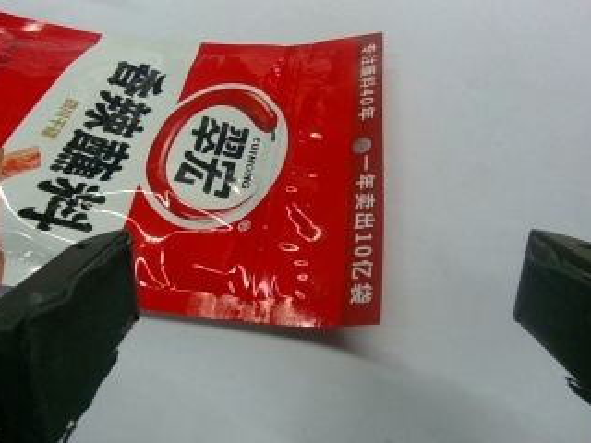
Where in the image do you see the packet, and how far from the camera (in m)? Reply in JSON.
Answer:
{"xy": [205, 176], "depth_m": 0.180}

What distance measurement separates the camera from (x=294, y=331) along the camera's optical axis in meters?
0.15

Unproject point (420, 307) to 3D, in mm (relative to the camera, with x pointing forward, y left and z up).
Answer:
(157, -48, -33)

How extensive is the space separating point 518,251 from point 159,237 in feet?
0.49

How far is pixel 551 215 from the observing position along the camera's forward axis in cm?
18.0

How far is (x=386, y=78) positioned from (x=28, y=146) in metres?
0.18

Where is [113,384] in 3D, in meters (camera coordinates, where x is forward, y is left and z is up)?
(0.139, 0.064, -0.057)

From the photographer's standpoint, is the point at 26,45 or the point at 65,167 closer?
the point at 65,167

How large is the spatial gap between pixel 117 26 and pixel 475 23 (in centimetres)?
22.6

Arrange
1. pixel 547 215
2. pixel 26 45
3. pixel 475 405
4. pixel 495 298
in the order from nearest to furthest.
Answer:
pixel 475 405, pixel 495 298, pixel 547 215, pixel 26 45

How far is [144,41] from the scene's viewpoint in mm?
239

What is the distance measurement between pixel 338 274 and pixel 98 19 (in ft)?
0.76

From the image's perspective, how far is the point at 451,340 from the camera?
0.492 ft

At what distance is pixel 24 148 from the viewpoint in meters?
0.17

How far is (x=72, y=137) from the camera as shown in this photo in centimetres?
18.2

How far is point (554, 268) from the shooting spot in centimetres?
7.9

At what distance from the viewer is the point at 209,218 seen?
0.549 feet

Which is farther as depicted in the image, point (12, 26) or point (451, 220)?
point (12, 26)
